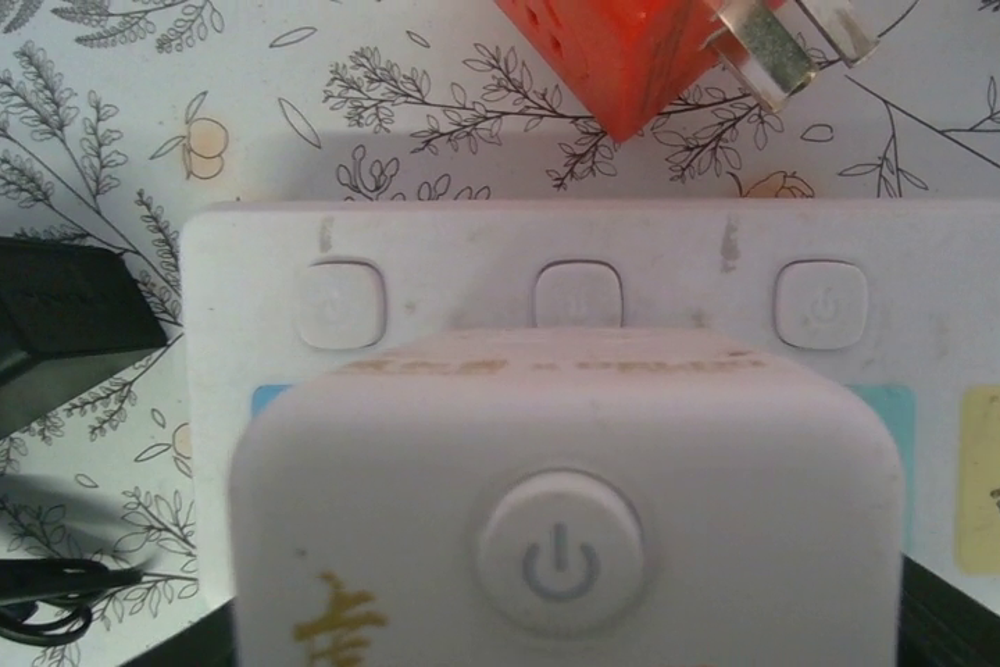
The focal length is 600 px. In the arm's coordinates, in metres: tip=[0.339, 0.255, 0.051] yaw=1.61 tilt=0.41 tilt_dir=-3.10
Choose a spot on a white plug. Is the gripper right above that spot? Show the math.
White plug: at (534, 496)
Where the gripper would land: (601, 481)
Gap right in the picture ~ -0.003 m
Gap up in the picture ~ 0.024 m, ignoring height (the point only appears below the landing spot because of the viewpoint)
Picture right, in the arm's axes = (cos(yaw), sin(yaw)) = (cos(1.61), sin(1.61)) = (-0.039, 0.999)
Picture up, in the arm's axes = (-sin(yaw), cos(yaw)) = (-0.999, -0.039)
Move = gap right * picture right + gap up * picture up = -0.003 * (-0.039, 0.999) + 0.024 * (-0.999, -0.039) = (-0.024, -0.004) m
Target = tip + move = (0.339, 0.255) + (-0.024, -0.004) = (0.315, 0.251) m
Length of the move = sqrt((-0.024)**2 + (-0.004)**2) = 0.024 m
Lined up (within 0.02 m)? 0.024 >= 0.02, so no
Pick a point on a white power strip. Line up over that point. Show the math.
White power strip: at (929, 299)
Where the gripper would land: (601, 481)
Gap right in the picture ~ 0.058 m
Gap up in the picture ~ 0.040 m
Picture right, in the arm's axes = (cos(yaw), sin(yaw)) = (cos(1.61), sin(1.61)) = (-0.039, 0.999)
Picture up, in the arm's axes = (-sin(yaw), cos(yaw)) = (-0.999, -0.039)
Move = gap right * picture right + gap up * picture up = 0.058 * (-0.039, 0.999) + 0.040 * (-0.999, -0.039) = (-0.042, 0.056) m
Target = tip + move = (0.339, 0.255) + (-0.042, 0.056) = (0.297, 0.311) m
Length of the move = sqrt((-0.042)**2 + 0.056**2) = 0.070 m
Lined up before moving (within 0.02 m)? 0.070 >= 0.02, so no
